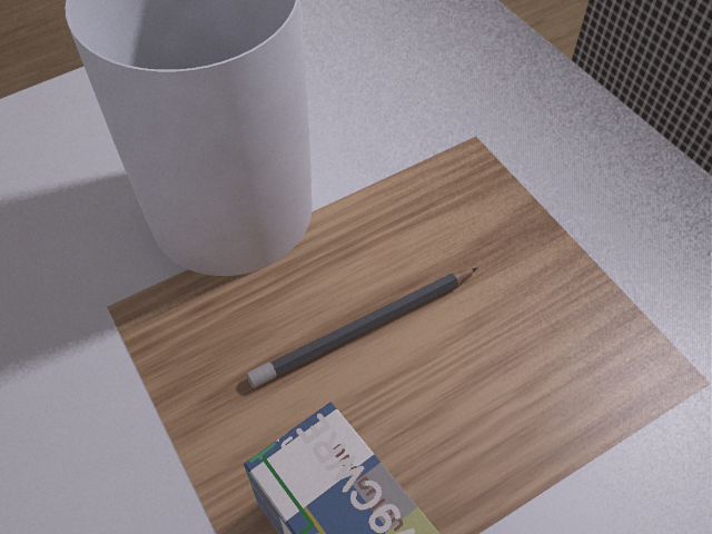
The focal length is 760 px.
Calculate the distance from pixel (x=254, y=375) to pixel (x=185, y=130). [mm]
133mm
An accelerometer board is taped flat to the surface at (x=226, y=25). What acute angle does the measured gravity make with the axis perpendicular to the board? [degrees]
89 deg
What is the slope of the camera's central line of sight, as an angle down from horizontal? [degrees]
56 deg
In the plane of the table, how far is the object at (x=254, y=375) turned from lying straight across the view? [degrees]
30 deg
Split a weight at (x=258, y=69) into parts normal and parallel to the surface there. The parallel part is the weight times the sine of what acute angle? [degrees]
90 deg
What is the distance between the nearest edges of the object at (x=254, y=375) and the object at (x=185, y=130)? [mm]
60mm
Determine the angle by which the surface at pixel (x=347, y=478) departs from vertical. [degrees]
90 deg
